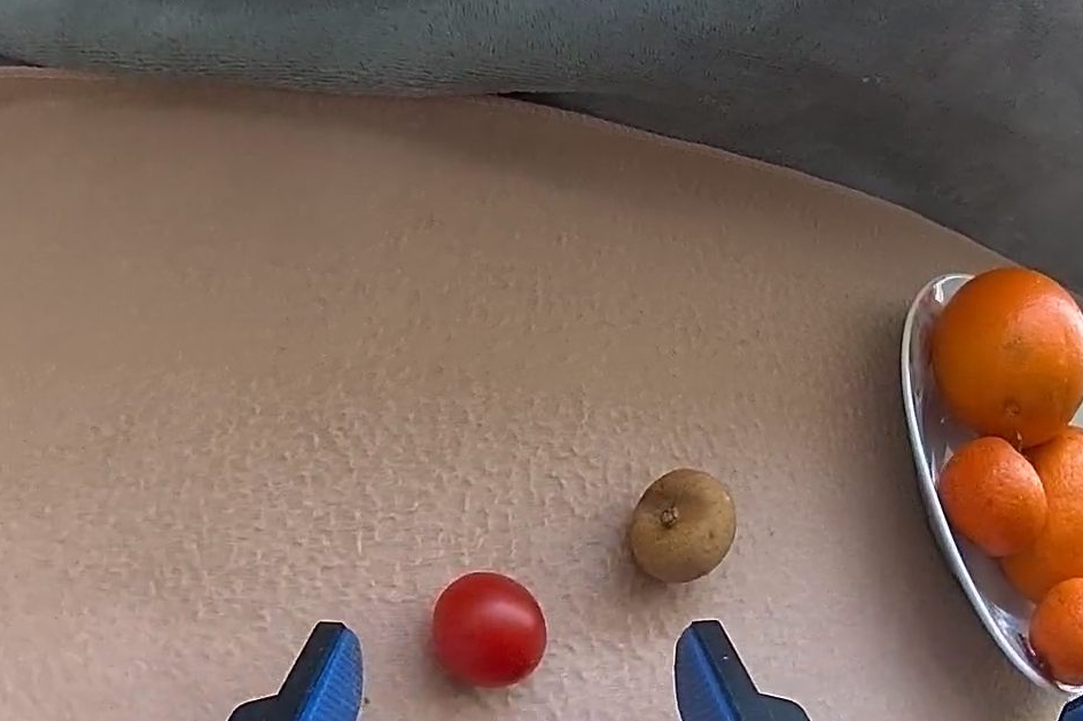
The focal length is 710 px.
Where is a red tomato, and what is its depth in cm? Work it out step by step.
Pixel: (488, 621)
Edge pixels: (488, 572), (488, 687)
Apparent span = 687 - 572 = 115 px
True span ≈ 2.4 cm
Distance = focal length * true span / apparent span = 710 * 2.4 / 115 = 14.8 cm
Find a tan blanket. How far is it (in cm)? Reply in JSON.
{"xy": [22, 399], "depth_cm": 13.5}
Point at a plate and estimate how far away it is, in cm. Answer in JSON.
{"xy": [921, 420], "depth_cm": 21.5}
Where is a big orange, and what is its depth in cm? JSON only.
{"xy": [1010, 347], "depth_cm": 18.7}
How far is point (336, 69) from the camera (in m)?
0.182
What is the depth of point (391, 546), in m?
0.157
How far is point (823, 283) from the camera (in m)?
0.246
